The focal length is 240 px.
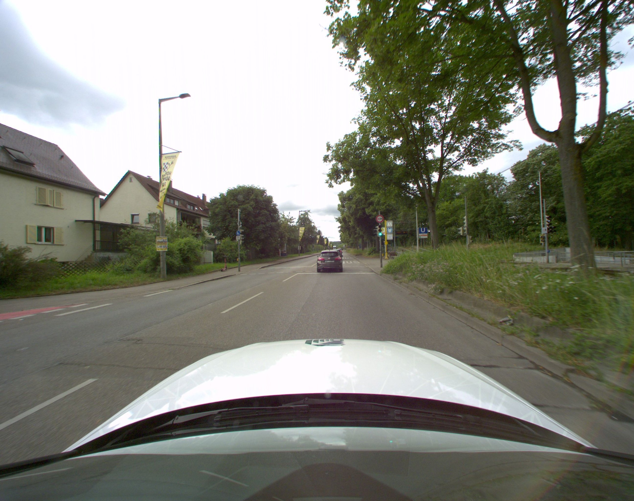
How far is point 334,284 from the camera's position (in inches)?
411

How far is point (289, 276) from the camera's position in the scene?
14.2m

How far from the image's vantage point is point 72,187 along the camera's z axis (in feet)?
64.2

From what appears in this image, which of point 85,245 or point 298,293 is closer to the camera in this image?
point 298,293

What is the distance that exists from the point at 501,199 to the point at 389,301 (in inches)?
1204

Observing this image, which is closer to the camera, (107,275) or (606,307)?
(606,307)

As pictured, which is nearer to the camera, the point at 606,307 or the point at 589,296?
the point at 606,307

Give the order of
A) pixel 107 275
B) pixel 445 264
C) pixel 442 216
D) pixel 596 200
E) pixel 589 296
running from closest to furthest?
pixel 589 296
pixel 445 264
pixel 107 275
pixel 596 200
pixel 442 216

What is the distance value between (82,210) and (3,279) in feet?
47.3

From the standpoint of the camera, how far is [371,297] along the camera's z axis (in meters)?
7.59

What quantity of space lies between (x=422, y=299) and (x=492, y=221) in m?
30.3

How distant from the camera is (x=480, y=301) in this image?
496 centimetres

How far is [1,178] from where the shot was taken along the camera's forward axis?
15.8m

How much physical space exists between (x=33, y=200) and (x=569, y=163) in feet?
95.9

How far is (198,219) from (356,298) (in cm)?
3502

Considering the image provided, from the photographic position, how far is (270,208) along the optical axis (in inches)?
1251

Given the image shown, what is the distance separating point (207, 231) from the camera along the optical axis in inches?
1200

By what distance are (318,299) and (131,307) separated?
5.73 m

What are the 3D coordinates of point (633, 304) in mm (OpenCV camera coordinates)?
(3957, 694, 3011)

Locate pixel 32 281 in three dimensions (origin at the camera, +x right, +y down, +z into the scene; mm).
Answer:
(-11830, 1305, 9711)

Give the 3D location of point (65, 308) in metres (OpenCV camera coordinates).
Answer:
(-8.26, 1.89, 7.65)

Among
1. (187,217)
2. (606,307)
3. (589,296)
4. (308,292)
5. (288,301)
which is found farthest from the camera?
(187,217)

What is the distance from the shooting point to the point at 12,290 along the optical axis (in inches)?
373
